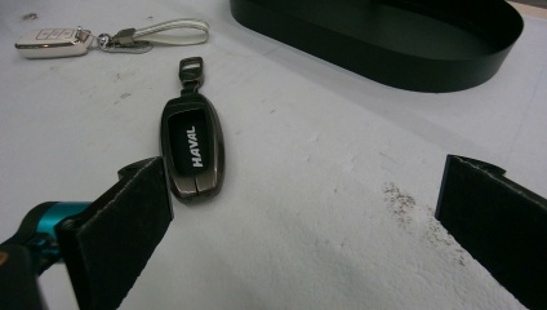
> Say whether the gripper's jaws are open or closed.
The gripper's jaws are open.
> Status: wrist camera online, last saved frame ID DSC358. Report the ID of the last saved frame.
The last saved frame ID is DSC358.
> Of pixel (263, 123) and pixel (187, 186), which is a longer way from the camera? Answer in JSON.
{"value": "pixel (263, 123)"}
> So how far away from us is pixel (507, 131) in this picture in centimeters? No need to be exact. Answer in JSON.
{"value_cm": 19}
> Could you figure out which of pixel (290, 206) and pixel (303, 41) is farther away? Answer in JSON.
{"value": "pixel (303, 41)"}
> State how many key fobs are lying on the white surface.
Two key fobs
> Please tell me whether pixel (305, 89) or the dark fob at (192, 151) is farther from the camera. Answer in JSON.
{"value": "pixel (305, 89)"}
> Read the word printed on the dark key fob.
HAVAL
